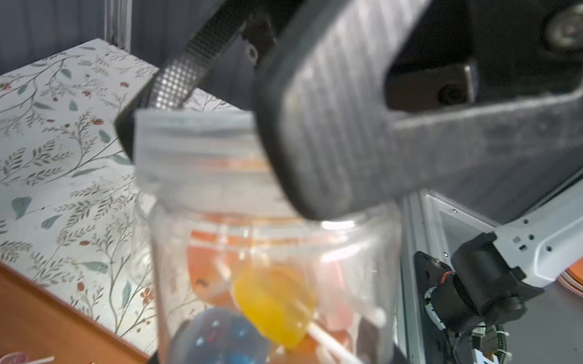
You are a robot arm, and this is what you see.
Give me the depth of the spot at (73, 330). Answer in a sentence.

It's about 28.4cm away.

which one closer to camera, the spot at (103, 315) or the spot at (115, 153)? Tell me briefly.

Should be the spot at (103, 315).

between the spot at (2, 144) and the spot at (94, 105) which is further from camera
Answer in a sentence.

The spot at (94, 105) is further away.

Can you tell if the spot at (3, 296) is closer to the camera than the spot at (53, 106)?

yes

